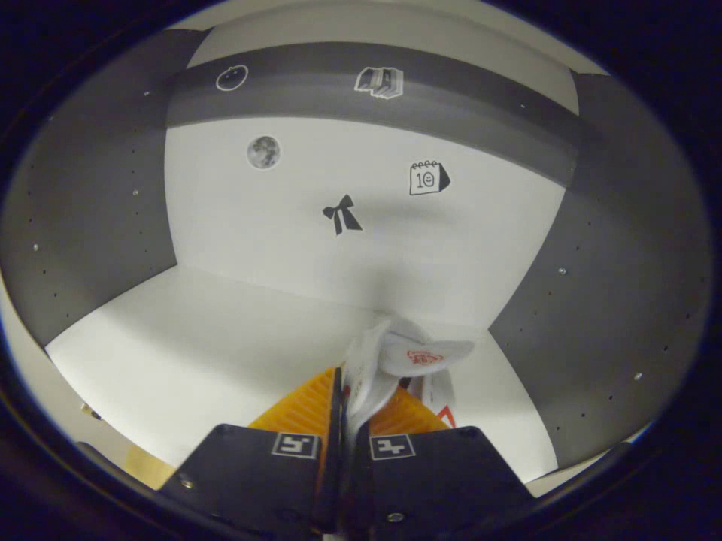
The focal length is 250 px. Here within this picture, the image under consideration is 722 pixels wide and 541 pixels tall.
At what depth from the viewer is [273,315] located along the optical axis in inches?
10.29

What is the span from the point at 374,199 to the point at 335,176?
4.7cm

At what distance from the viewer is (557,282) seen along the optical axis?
0.192 meters

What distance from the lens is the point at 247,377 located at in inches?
6.78

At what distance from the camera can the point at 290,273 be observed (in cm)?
29.6

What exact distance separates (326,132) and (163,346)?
11.30 inches

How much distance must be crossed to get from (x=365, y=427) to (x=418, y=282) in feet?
0.743

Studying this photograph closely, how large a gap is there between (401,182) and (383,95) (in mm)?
105

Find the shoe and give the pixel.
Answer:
(422, 354)

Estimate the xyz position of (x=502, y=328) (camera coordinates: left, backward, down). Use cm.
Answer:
(-19.4, -28.1, 8.9)

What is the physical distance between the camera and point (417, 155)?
0.664 ft

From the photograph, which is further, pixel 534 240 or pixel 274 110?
pixel 534 240

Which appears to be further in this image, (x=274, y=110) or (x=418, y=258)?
(x=418, y=258)

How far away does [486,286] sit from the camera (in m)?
0.279

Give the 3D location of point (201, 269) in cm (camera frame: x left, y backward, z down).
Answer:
(24.1, -30.6, -0.3)

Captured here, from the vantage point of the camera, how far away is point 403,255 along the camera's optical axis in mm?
267

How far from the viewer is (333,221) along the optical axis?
0.824ft

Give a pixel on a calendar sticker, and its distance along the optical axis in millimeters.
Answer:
[429,178], 214 millimeters
